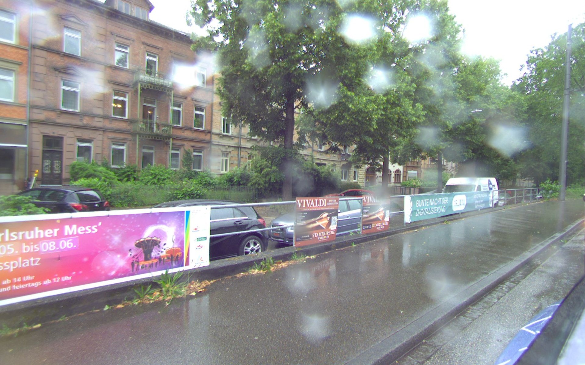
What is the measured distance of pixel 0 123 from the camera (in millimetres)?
17953

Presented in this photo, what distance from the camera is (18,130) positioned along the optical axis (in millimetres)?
17884

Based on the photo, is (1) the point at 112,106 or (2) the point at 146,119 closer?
(2) the point at 146,119

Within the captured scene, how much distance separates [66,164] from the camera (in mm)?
20332

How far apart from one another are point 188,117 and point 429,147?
19.3 metres

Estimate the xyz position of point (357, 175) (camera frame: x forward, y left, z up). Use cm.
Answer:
(4360, -1000, 56)

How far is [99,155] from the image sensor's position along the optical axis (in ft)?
70.8

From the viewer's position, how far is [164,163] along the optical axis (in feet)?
81.3

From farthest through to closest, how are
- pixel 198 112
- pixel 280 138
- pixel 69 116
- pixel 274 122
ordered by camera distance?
pixel 198 112 → pixel 69 116 → pixel 280 138 → pixel 274 122

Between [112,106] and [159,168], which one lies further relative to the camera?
[112,106]

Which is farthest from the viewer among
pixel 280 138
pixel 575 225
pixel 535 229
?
pixel 280 138

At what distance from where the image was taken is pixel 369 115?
452 inches

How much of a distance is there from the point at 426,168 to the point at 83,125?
54989 millimetres

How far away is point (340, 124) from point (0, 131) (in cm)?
1920

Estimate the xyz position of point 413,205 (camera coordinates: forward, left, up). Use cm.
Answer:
(821, -340, -70)

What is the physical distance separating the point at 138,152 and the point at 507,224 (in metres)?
23.4

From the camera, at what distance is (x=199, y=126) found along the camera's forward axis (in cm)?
2719

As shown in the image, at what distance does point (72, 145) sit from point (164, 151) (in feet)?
20.3

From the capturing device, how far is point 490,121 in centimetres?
2976

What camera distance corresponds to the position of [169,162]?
76.9ft

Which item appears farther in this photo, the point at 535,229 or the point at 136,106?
the point at 136,106

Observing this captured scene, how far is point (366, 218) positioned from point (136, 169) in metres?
20.1

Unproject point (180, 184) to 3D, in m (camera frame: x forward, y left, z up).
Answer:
(19.20, 6.86, -0.31)
